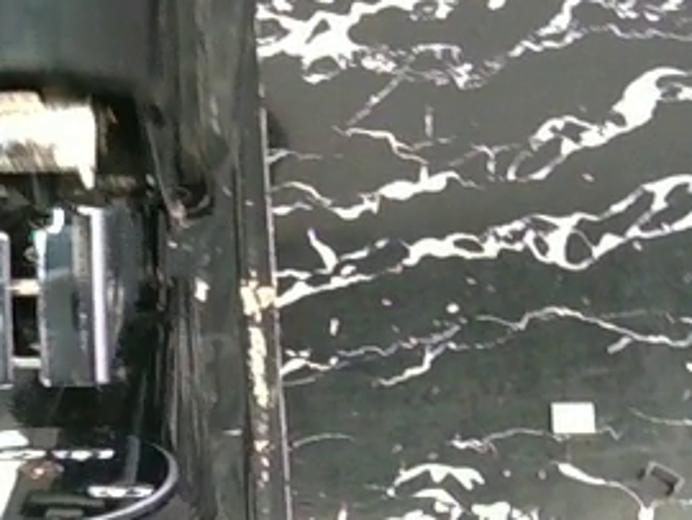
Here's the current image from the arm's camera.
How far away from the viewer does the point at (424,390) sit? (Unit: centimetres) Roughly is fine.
The point at (424,390) sits about 46 centimetres away.
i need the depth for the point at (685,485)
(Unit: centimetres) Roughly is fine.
I'd say 43 centimetres.
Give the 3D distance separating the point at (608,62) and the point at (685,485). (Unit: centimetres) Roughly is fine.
About 20 centimetres, straight-line.
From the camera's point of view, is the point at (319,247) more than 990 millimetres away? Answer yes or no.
No.
